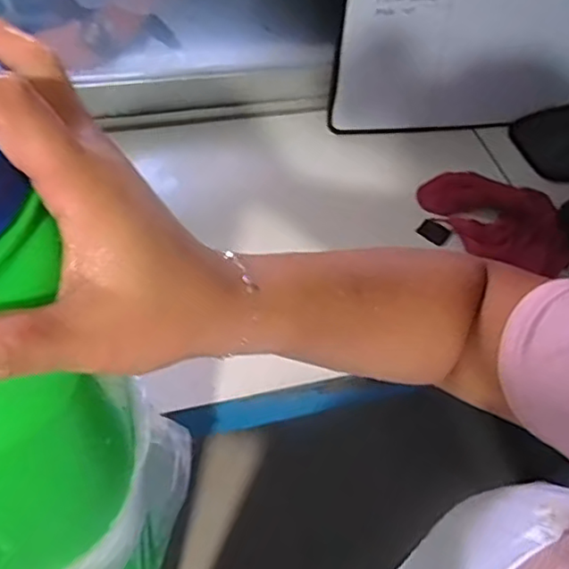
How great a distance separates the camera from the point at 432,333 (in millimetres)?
350

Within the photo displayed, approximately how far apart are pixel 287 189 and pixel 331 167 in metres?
0.122

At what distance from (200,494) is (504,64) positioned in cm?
105.0

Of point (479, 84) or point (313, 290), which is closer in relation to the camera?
point (313, 290)

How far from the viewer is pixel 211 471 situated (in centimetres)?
140.5

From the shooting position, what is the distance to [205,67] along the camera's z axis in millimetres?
793

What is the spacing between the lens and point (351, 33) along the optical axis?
0.778 m

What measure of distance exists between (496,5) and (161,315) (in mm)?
754

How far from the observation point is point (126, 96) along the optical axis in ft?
2.621

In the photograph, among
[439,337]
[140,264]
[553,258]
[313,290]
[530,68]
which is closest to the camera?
[140,264]

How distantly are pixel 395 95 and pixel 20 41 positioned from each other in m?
0.718

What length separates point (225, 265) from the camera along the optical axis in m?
0.256

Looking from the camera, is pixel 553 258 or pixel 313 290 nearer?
pixel 313 290

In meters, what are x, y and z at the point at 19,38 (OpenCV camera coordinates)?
(-0.096, -0.088, 0.208)

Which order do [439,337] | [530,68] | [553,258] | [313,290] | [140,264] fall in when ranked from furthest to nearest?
[530,68], [553,258], [439,337], [313,290], [140,264]

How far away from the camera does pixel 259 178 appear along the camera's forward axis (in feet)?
2.624

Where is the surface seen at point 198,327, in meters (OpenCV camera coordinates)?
(-0.032, 0.015, 0.230)

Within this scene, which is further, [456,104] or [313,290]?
[456,104]

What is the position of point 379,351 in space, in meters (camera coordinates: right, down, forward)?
(0.050, 0.034, 0.336)

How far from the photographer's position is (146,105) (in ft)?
2.675

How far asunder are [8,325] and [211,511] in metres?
1.296

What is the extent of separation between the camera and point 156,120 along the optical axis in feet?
2.721

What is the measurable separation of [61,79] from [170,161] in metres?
0.575
